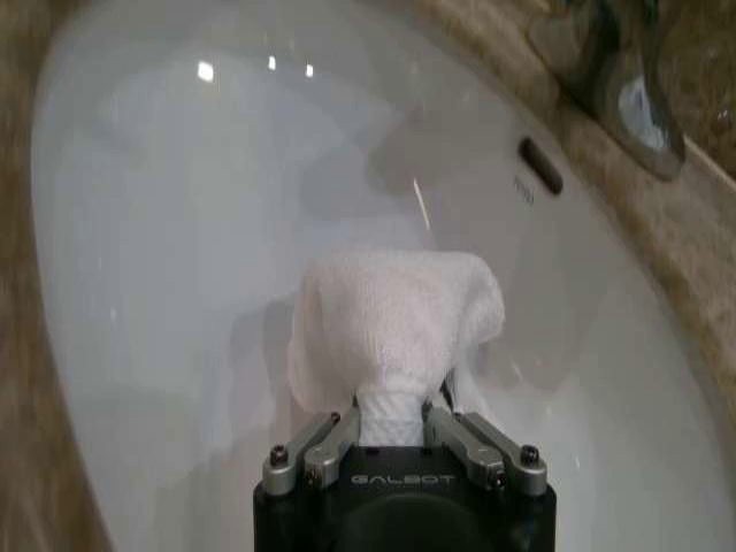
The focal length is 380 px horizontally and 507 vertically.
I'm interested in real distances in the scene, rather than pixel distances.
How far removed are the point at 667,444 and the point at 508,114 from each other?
210mm

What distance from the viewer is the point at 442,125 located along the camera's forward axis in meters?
0.34

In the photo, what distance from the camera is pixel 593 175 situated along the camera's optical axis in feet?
0.87

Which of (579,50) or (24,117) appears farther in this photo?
(579,50)

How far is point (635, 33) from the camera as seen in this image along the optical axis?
23.6cm

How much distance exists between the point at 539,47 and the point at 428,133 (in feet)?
0.34

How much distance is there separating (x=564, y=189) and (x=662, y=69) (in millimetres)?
114

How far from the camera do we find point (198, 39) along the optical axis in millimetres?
298

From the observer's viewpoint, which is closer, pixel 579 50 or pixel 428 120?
pixel 579 50

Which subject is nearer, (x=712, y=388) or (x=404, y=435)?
(x=404, y=435)

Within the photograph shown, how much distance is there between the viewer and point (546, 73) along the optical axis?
295mm

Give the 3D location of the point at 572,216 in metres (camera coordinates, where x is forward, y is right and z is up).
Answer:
(0.287, 0.156, 0.040)

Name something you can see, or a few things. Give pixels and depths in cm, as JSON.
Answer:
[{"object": "white towel", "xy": [397, 327], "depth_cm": 18.0}]

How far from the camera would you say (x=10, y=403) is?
13.3 centimetres

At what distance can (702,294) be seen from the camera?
0.21m

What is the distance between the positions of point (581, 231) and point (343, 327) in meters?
0.20

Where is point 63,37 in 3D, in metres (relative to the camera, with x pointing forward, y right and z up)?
(0.222, -0.187, 0.113)

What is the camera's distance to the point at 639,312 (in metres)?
0.25
